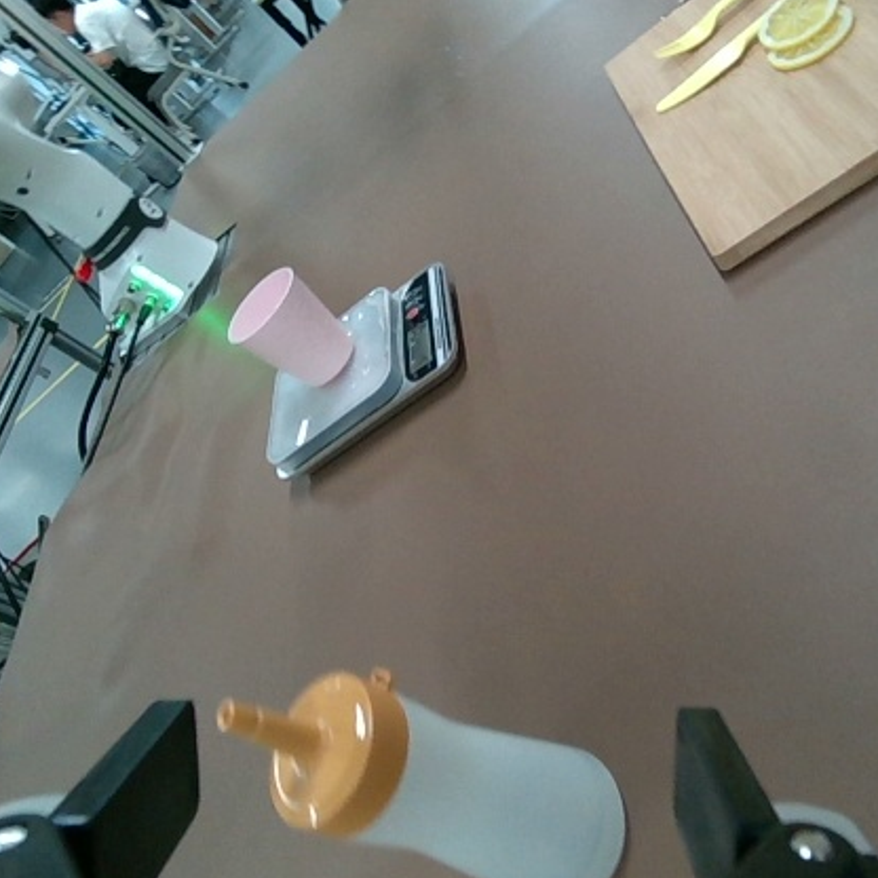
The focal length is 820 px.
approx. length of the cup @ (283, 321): 101mm
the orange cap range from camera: 263mm
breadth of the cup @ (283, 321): 66mm
